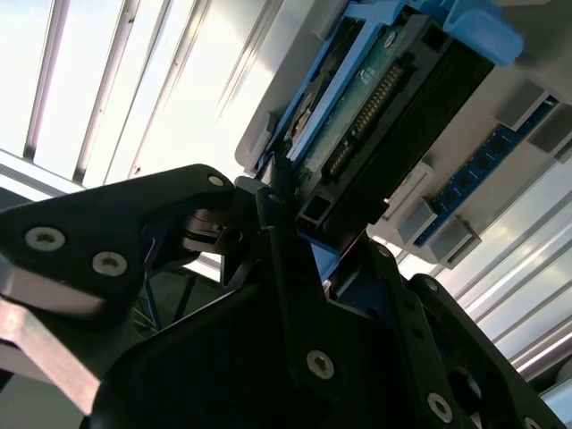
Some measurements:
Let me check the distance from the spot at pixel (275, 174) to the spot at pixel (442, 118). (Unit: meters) ~0.062 meters
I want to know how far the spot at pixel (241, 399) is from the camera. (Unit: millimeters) 62 millimeters.
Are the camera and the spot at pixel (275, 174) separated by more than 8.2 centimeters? yes
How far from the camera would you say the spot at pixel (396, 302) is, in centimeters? The camera is 9.7 centimeters from the spot at pixel (396, 302).
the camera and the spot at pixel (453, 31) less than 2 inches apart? no
